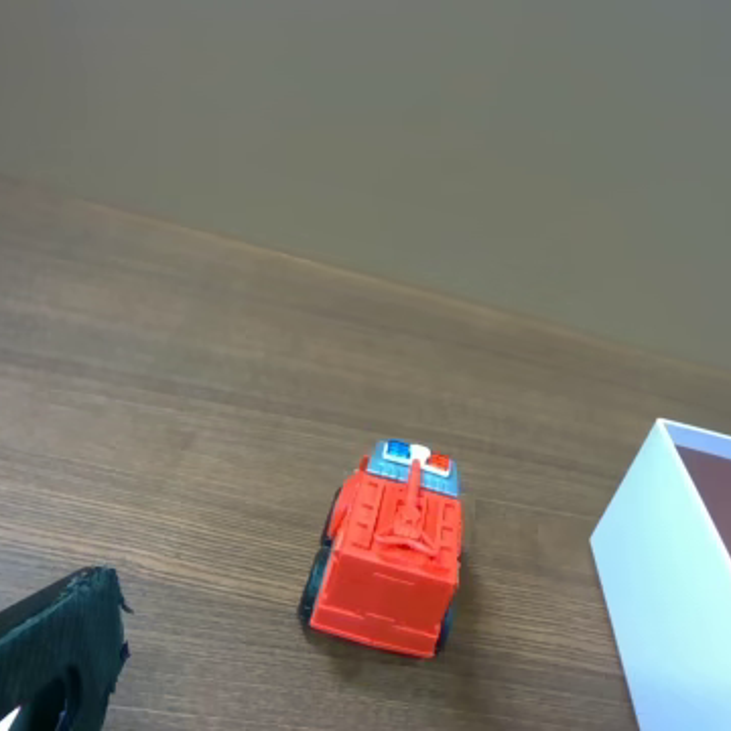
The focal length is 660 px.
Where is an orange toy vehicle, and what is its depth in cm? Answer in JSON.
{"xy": [384, 571], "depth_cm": 24.6}
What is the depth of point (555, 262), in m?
0.618
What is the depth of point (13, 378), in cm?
36.1
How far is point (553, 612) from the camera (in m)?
0.330
